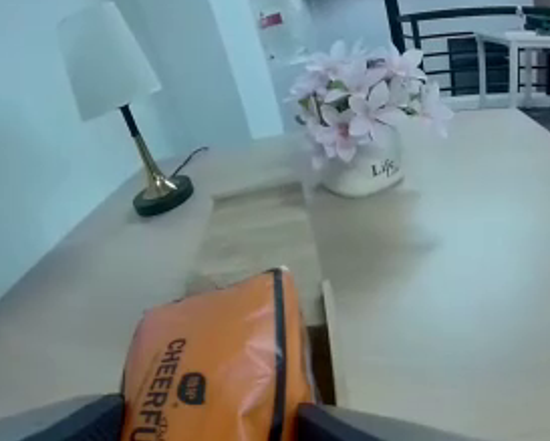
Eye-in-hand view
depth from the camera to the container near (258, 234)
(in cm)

about 28.1 cm

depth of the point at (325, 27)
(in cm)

about 478.4 cm

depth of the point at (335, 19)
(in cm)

about 470.0 cm

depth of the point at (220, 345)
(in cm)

about 9.3 cm

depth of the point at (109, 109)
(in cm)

about 46.2 cm

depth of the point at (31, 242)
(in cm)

about 51.5 cm

